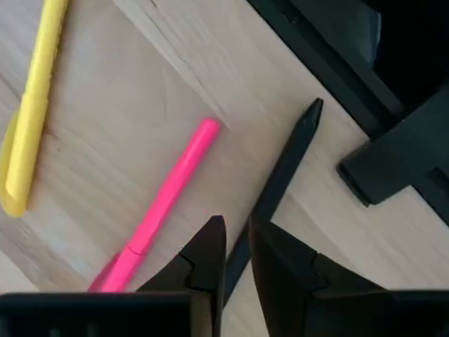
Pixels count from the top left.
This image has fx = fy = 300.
Prompt: Horizontally in the photo, is the path from the pink marker at pixel 113,279 to the yellow highlighter at pixel 23,131 to the right or to the left?
Response: Left

Prompt: Is advancing the gripper 100 mm enough to take its fingertips past the yellow highlighter at pixel 23,131? Yes or no?
Response: Yes

Prompt: To decrease the distance from the yellow highlighter at pixel 23,131, which vertical direction in the image should the gripper take?
Response: Up

Prompt: Looking at the picture, is the yellow highlighter at pixel 23,131 down or up from the pink marker at pixel 113,279? Just say which.
Response: Up

